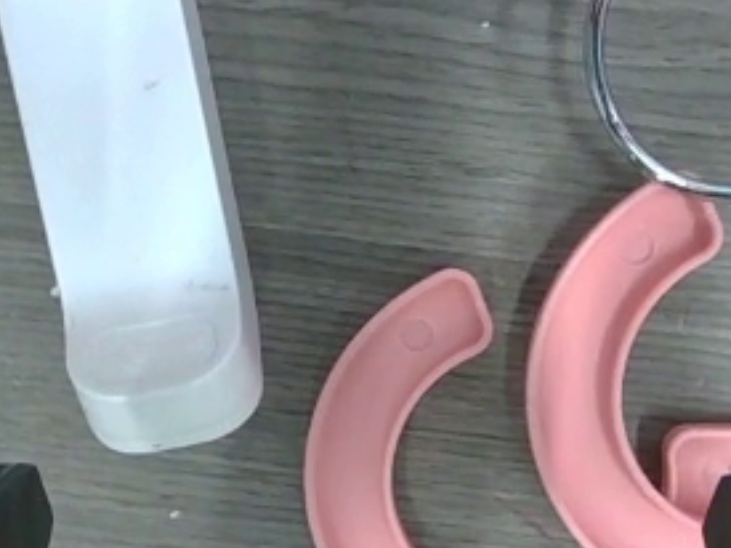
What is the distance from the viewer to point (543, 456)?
0.196 metres

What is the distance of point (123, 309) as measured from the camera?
0.183m

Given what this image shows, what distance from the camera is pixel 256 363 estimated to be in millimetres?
187

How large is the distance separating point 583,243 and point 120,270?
77 millimetres

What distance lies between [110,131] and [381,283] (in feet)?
0.175

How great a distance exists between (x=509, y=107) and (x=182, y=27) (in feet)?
0.189

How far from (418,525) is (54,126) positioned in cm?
9.3

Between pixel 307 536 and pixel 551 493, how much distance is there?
4.5cm

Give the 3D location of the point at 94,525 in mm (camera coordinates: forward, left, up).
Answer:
(207, 49, -46)

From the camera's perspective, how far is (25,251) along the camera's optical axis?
20.5 cm

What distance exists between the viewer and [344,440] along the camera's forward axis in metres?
0.202

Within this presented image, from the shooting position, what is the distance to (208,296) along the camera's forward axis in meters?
0.183

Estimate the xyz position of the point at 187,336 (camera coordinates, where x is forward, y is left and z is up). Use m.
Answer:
(0.181, 0.028, -0.010)

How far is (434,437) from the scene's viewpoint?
20.5cm

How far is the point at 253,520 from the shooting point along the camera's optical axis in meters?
0.207

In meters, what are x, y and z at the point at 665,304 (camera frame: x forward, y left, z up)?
(0.203, -0.053, -0.006)

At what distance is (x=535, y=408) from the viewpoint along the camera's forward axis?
0.645 ft
